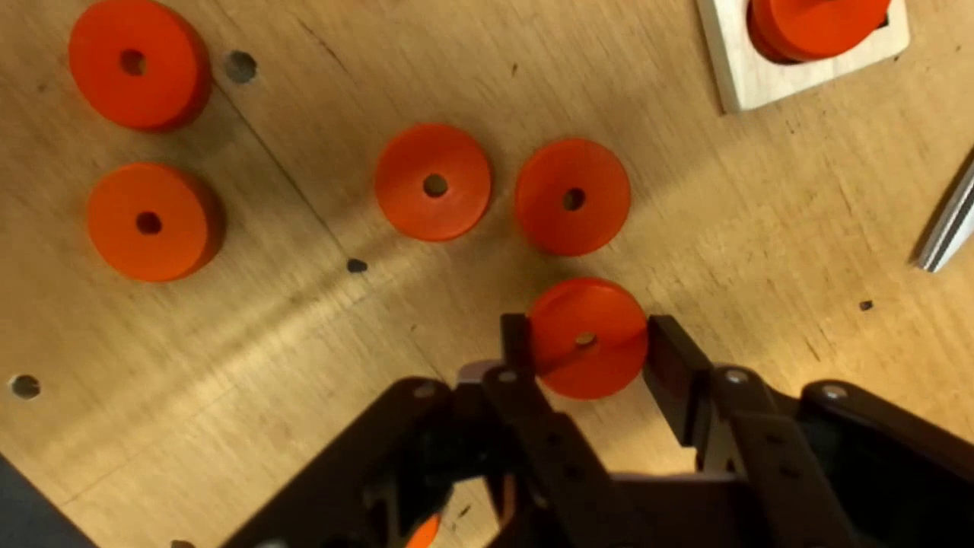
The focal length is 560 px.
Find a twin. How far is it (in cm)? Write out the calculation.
Position in the image: (433, 217)
Edges: (433, 123), (433, 241)
Size in pixels = 241 - 123 = 118 px
Physical size ≈ 3.6 cm
Depth = focal length * physical size / size in pixels = 560 * 3.6 / 118 = 17.1 cm
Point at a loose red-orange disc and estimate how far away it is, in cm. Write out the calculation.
Position in the image: (571, 227)
Edges: (572, 138), (572, 256)
Size in pixels = 256 - 138 = 118 px
Physical size ≈ 3.6 cm
Depth = focal length * physical size / size in pixels = 560 * 3.6 / 118 = 17.1 cm
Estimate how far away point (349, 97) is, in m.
0.173
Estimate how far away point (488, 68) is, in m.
0.173
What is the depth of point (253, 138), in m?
0.174
